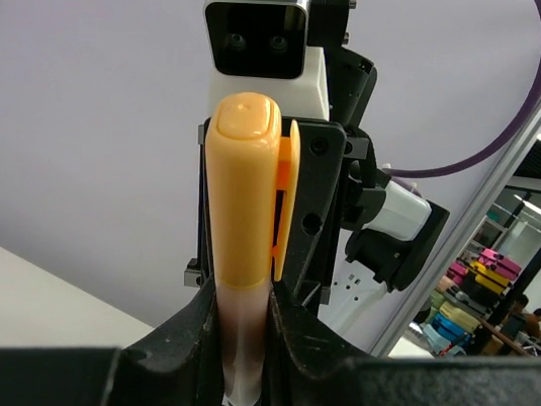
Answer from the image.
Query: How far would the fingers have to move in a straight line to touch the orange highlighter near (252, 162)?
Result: The orange highlighter near (252, 162) is 8.2 centimetres away.
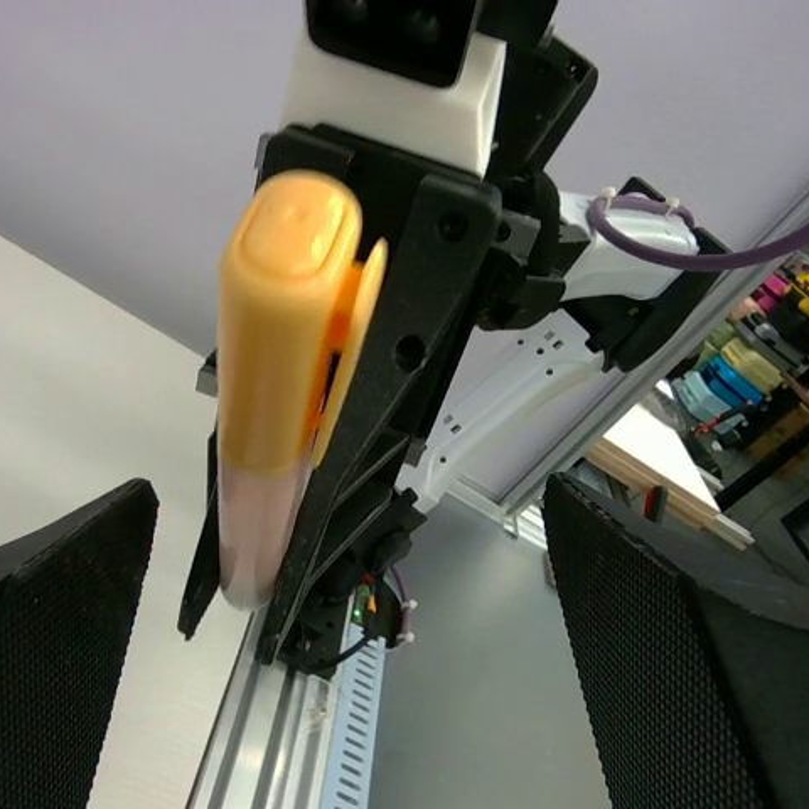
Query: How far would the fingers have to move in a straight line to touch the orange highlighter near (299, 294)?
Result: The orange highlighter near (299, 294) is 8.2 centimetres away.
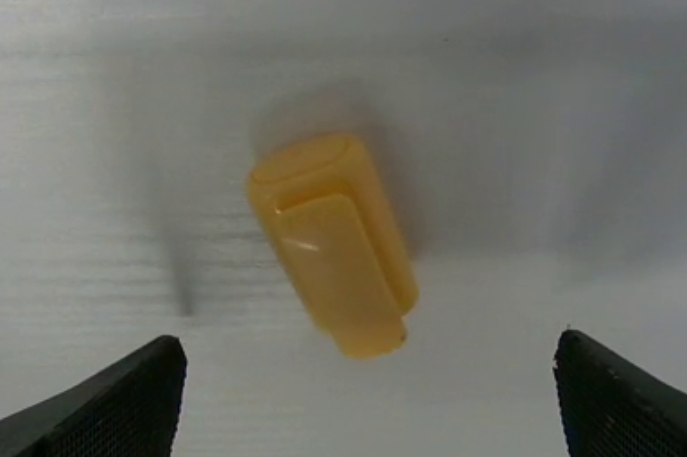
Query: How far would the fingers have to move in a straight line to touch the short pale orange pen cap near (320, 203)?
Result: The short pale orange pen cap near (320, 203) is 4.0 centimetres away.
